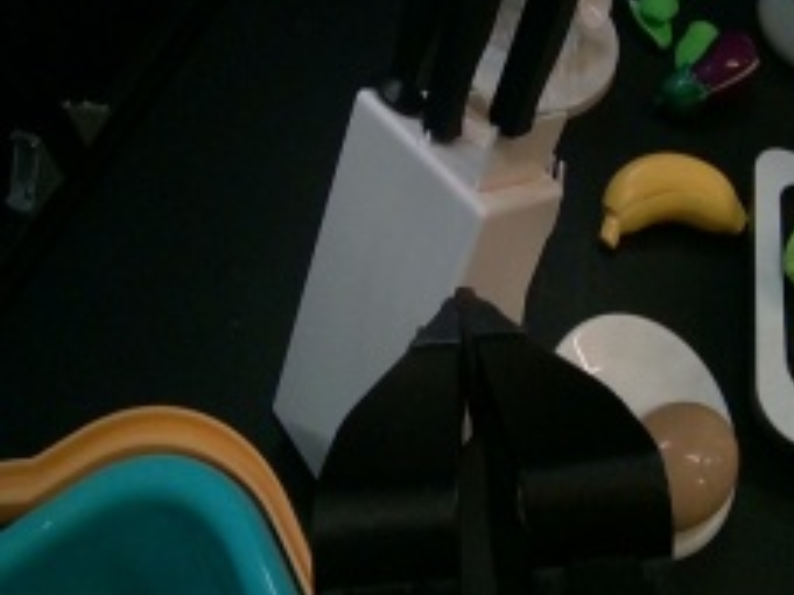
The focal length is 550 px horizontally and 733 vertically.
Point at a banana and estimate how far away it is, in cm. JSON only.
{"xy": [652, 190], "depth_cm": 33.6}
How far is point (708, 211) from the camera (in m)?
0.334
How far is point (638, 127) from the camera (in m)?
0.397
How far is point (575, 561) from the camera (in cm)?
7.0
